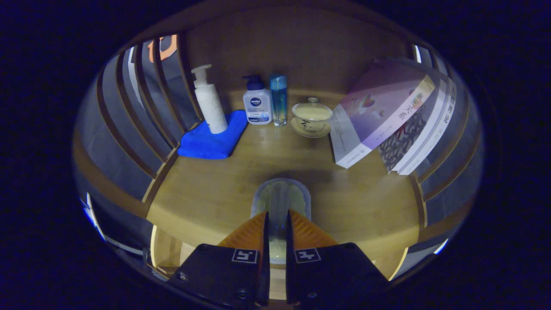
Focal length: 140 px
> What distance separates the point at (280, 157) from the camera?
That's 0.248 m.
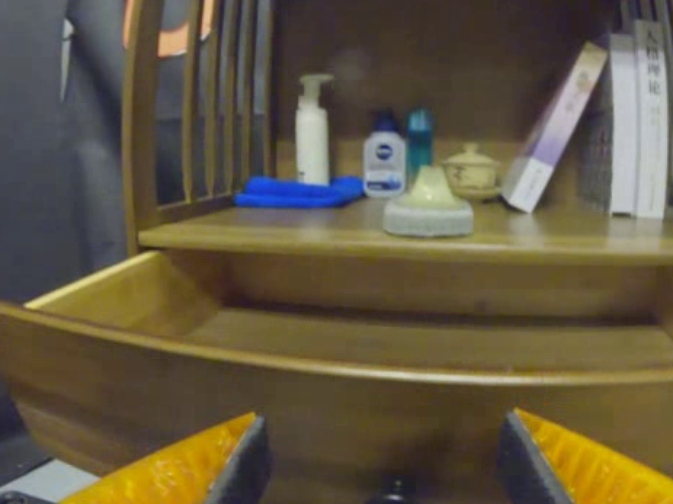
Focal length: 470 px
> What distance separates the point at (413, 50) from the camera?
That's 0.623 m.
